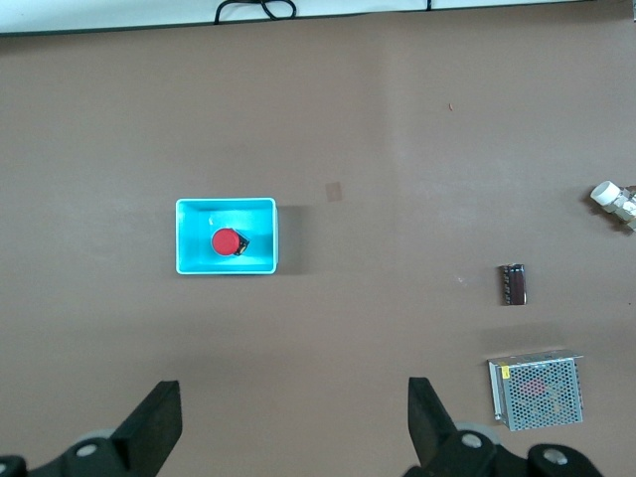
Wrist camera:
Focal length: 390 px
The estimated depth of the cyan box at 190,238 from the camera is 58 cm.
Seen from the camera, pixel 597,248 lies at a depth of 60 cm.
Looking through the camera, pixel 373,165 is about 61 cm away.
Looking through the camera, pixel 151,433 is about 12 cm away.
The direct distance between pixel 29,252 and the cyan box at 190,238 works out to 29 cm.
From the lens, pixel 48,56 is about 63 cm away.
